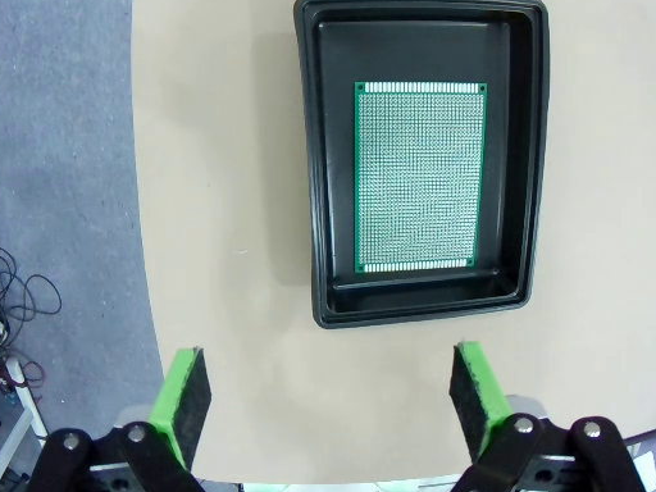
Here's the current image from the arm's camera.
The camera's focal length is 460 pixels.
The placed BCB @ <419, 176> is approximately 3.1 in in width.
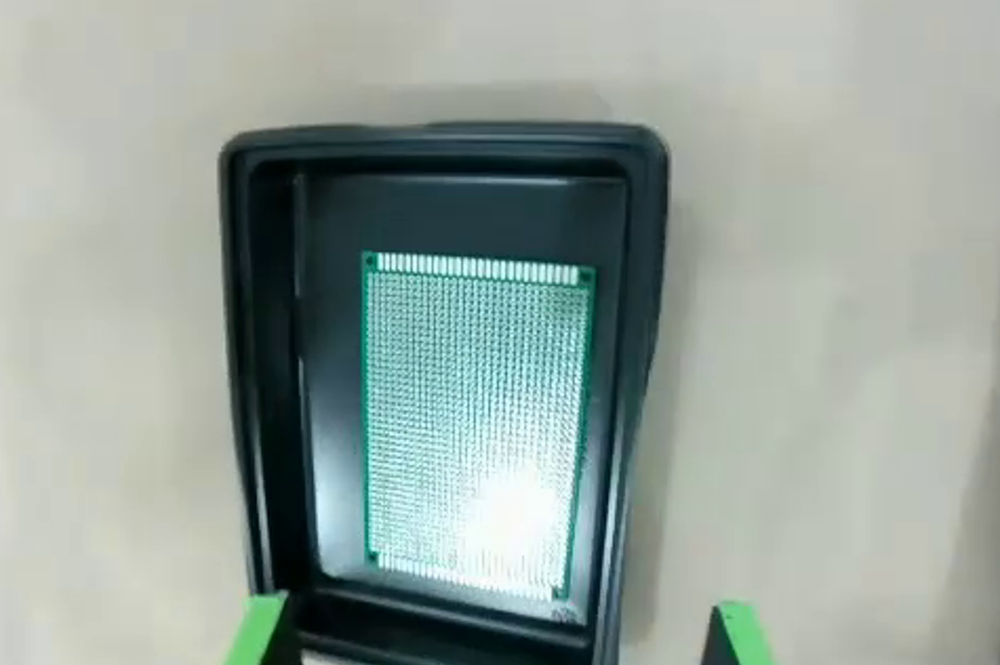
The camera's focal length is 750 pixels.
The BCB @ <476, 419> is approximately 3.1 in in width.
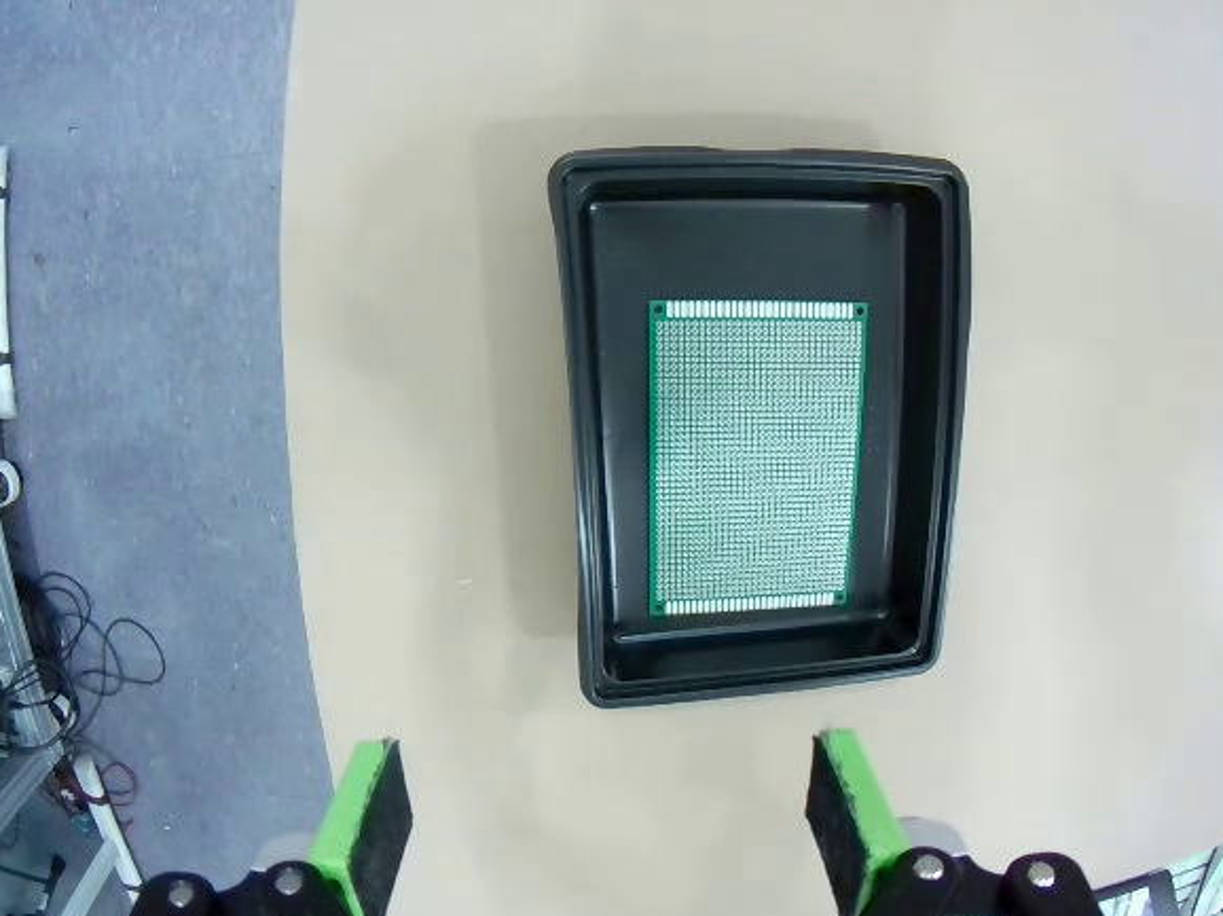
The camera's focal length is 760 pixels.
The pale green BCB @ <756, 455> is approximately 3.1 in in width.
